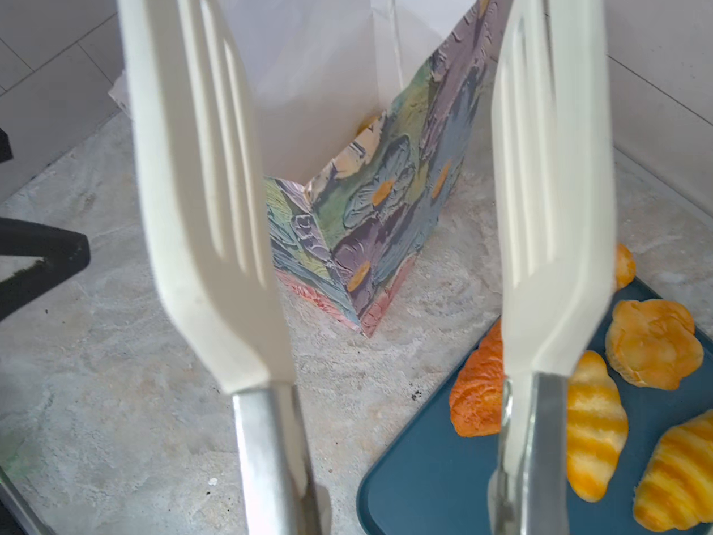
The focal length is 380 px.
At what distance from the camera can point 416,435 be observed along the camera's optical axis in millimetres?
374

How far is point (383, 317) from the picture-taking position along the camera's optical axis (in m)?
0.43

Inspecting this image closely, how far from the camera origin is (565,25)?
0.07 m

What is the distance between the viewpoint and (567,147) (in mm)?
63

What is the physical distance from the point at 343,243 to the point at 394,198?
52mm

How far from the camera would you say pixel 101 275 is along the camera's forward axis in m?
0.49

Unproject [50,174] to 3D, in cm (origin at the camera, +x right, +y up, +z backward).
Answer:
(-36.7, 10.4, -54.0)

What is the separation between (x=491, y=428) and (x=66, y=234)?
34.0cm

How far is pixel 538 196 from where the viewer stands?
2.68 inches

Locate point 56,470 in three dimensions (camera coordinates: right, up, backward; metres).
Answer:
(-0.297, -0.192, -0.414)

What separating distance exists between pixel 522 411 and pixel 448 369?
35.3cm

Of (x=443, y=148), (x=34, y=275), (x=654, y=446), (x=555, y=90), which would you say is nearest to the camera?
(x=555, y=90)

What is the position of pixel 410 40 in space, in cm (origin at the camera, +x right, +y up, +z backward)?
(4.9, 18.0, -34.0)

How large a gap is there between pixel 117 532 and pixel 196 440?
0.10 m

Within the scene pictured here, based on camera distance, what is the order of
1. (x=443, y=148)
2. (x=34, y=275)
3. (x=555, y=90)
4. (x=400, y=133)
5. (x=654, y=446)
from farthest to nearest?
(x=654, y=446) → (x=443, y=148) → (x=400, y=133) → (x=34, y=275) → (x=555, y=90)

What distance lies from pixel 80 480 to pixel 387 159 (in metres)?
0.43

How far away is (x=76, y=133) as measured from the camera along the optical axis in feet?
1.95

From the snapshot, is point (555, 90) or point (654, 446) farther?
point (654, 446)

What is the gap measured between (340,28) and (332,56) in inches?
0.77

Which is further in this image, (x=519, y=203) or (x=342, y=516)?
(x=342, y=516)

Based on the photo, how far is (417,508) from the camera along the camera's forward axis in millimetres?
350

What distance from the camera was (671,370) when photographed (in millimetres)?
320

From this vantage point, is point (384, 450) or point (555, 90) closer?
point (555, 90)
